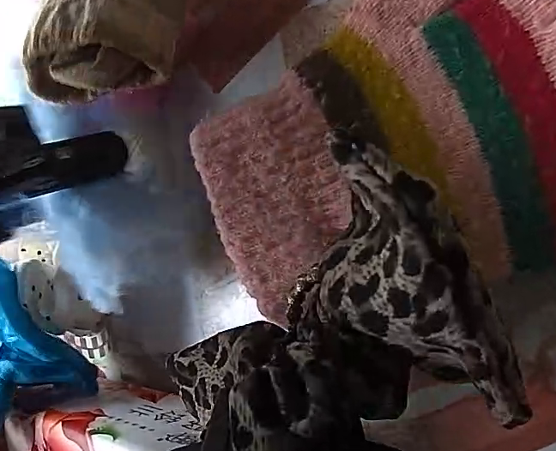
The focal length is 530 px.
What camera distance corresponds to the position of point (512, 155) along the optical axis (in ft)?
0.458

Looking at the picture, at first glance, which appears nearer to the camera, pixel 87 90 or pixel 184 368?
pixel 184 368

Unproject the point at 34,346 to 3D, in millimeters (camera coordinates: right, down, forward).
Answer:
(-113, 55, 223)

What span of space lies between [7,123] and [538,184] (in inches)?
6.12

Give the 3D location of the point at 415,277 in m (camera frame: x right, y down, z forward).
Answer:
(0.027, 0.010, 0.101)

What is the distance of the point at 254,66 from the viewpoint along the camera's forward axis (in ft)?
0.664

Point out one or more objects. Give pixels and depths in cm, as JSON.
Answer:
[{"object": "leopard-print cloth", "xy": [365, 307], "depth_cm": 10.9}, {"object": "pale blue tuft", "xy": [117, 231], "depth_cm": 20.2}]

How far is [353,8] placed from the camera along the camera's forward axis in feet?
0.560

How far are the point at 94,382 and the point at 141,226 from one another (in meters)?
0.092

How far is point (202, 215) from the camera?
223mm

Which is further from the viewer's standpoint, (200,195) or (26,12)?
(26,12)

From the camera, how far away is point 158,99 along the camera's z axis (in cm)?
23.1

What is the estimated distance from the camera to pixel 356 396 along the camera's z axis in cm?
11.0

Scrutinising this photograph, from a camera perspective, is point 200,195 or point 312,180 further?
point 200,195

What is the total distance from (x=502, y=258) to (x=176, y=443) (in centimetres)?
12.5

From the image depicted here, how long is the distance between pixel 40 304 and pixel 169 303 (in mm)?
61

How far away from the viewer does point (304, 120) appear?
169 mm

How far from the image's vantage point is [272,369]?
0.110 metres
